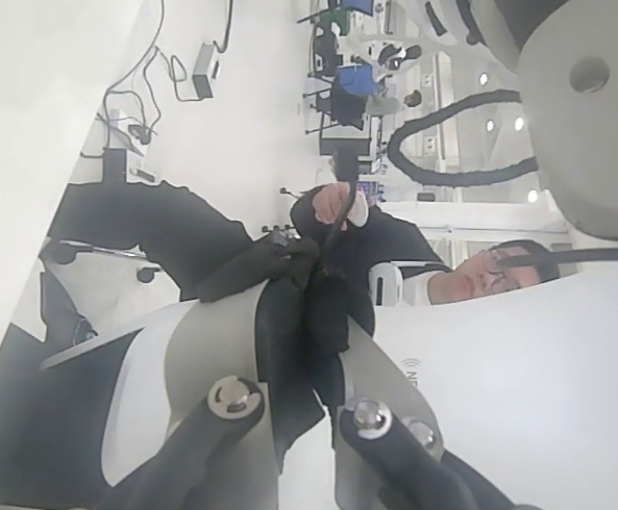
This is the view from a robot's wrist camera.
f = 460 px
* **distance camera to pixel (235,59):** 298.7 centimeters
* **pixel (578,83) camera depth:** 7.5 centimeters
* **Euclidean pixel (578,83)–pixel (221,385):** 8.4 centimeters
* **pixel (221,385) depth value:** 9.5 centimeters
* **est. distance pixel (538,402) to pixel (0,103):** 38.9 centimeters
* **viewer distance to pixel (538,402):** 29.7 centimeters
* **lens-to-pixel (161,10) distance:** 204.9 centimeters
